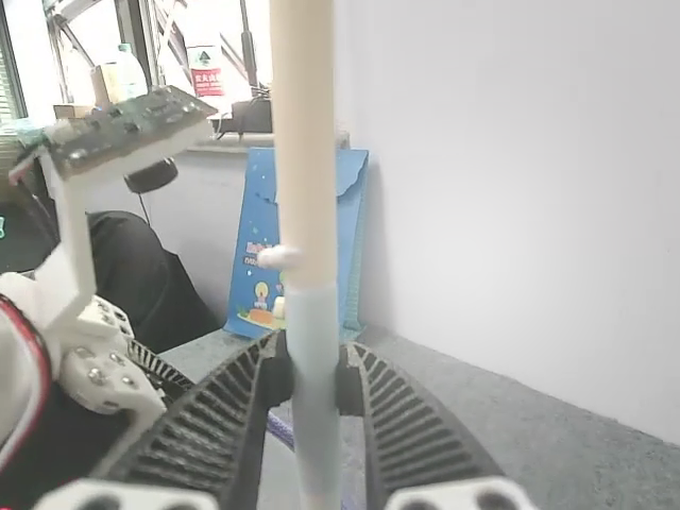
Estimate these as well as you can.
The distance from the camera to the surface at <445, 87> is 542 millimetres.
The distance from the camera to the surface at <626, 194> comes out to 431 millimetres.
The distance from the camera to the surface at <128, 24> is 1152 millimetres.
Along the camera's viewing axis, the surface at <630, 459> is 433 millimetres out.
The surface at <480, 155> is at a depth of 527 millimetres.
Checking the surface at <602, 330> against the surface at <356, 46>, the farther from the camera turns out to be the surface at <356, 46>.
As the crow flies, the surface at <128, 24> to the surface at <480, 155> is 999 millimetres.
